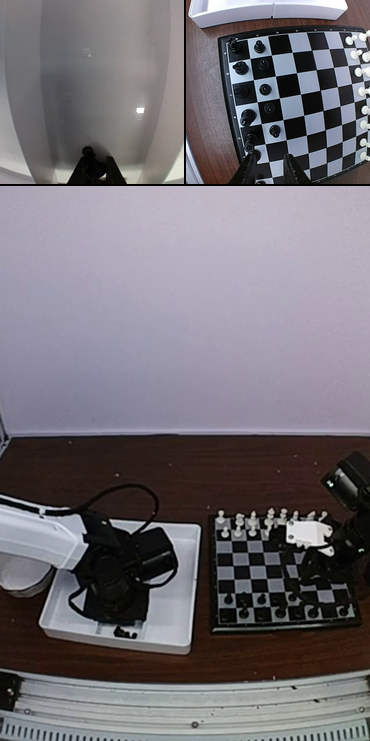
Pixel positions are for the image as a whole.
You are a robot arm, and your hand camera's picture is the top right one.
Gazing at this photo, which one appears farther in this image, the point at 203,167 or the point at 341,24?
the point at 341,24

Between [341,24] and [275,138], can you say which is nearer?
[275,138]

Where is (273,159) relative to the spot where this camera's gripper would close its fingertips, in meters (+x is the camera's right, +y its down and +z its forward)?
(0.000, 0.050, 0.088)

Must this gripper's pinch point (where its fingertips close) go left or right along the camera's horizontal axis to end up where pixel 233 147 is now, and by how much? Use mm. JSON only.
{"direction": "left", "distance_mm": 64}

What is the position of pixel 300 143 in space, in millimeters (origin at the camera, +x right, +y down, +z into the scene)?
(35, 78, 186)

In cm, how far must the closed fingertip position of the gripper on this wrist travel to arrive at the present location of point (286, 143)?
9.6

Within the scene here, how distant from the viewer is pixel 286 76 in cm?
18.5

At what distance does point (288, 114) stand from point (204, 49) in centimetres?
17.2

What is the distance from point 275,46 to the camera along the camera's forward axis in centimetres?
18.5

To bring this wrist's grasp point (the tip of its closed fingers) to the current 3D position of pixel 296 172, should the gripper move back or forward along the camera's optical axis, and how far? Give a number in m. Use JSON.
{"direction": "back", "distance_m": 0.026}

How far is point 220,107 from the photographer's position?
188mm

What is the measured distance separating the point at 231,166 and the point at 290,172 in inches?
6.55

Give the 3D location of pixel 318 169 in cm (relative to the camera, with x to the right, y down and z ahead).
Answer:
(7.2, 13.2, 18.9)

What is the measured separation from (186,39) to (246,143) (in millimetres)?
206

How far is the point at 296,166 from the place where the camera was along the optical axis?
0.07 metres

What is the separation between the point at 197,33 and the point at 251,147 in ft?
0.68

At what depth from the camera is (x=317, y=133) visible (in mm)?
189

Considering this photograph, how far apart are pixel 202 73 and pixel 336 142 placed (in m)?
0.25

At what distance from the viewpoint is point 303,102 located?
0.19m

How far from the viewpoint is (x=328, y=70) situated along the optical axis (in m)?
0.19

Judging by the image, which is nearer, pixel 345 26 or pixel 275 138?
pixel 275 138

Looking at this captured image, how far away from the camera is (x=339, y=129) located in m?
0.19

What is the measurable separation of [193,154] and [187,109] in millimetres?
83

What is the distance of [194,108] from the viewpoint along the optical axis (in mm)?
182

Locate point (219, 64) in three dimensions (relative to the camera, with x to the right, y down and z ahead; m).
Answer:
(-0.093, -0.044, 0.189)
